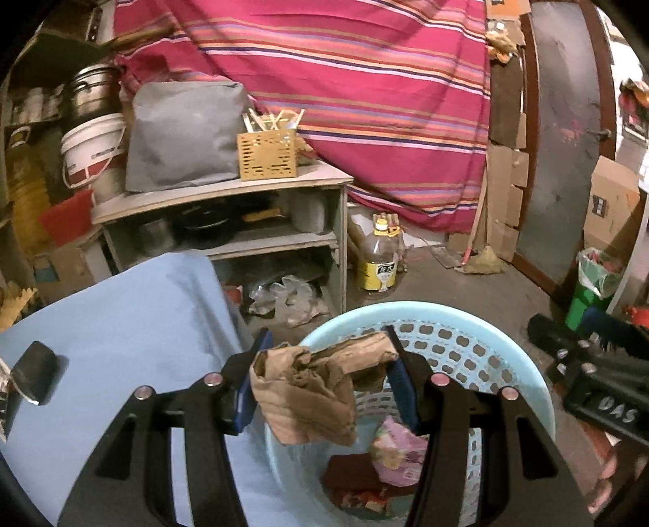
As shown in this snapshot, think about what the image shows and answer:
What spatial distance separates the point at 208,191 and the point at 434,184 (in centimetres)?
103.8

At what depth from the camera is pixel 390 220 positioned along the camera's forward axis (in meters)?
1.028

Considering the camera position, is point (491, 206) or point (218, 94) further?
point (491, 206)

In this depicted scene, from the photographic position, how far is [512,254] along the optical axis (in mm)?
1254

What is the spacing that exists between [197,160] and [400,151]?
0.828 m

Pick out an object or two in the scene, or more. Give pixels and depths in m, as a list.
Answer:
- light blue perforated basket (515, 349): 0.192 m
- striped cloth (345, 81): 0.794 m
- crumpled brown paper (312, 389): 0.081 m
- oil bottle (379, 260): 1.001 m

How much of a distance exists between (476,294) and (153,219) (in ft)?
4.616

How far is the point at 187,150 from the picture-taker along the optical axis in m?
0.583

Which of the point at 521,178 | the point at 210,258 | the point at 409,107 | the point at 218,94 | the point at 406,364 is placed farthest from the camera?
the point at 521,178

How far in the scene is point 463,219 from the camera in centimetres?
130.8

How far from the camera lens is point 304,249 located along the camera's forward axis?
106.9cm

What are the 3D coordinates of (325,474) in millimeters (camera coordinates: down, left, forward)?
(283, 0, 251)

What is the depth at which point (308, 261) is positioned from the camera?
102.9 centimetres

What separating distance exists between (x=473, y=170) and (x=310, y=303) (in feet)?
3.768

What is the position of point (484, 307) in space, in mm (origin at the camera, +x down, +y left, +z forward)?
(193, -754, 997)

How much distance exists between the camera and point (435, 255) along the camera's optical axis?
4.635ft

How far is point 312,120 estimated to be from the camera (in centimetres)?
84.7

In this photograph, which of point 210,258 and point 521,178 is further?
point 521,178
